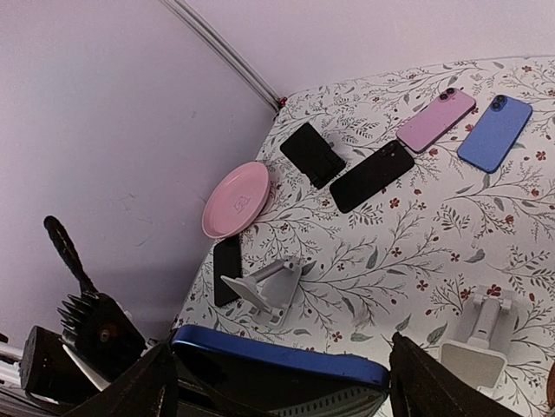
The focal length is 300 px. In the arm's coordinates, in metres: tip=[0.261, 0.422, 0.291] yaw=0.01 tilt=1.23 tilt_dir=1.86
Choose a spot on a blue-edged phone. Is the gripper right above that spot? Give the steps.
Blue-edged phone: at (276, 380)
Where the gripper would land: (282, 358)
Error right in the picture ≈ 0.005 m (measured parallel to the ground, though from here the point appears left of the landing spot)
Error up in the picture ≈ -0.009 m
Picture right, in the arm's axes = (cos(yaw), sin(yaw)) = (cos(0.01), sin(0.01)) = (1.000, 0.010)
Picture up, in the arm's axes = (-sin(yaw), cos(yaw)) = (-0.010, 1.000)
Move = error right × picture right + error up × picture up = 0.005 × (1.000, 0.010) + (-0.009) × (-0.010, 1.000) = (0.005, -0.009) m
New position = tip + move = (0.261, 0.422) + (0.005, -0.009) = (0.266, 0.413) m
Distance to move = √(0.005² + (-0.009)²) = 0.010 m
Lined up (within 0.02 m)? 0.010 < 0.02, so yes
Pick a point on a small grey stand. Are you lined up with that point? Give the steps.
Small grey stand: at (284, 274)
Where the gripper would land: (282, 358)
Error right in the picture ≈ -0.201 m
Error up in the picture ≈ 0.205 m
Picture right, in the arm's axes = (cos(yaw), sin(yaw)) = (cos(0.01), sin(0.01)) = (1.000, 0.010)
Picture up, in the arm's axes = (-sin(yaw), cos(yaw)) = (-0.010, 1.000)
Move = error right × picture right + error up × picture up = -0.201 × (1.000, 0.010) + 0.205 × (-0.010, 1.000) = (-0.203, 0.203) m
New position = tip + move = (0.261, 0.422) + (-0.203, 0.203) = (0.058, 0.625) m
Distance to move = √((-0.203)² + 0.203²) = 0.287 m
Lined up (within 0.02 m)? 0.287 ≥ 0.02, so no
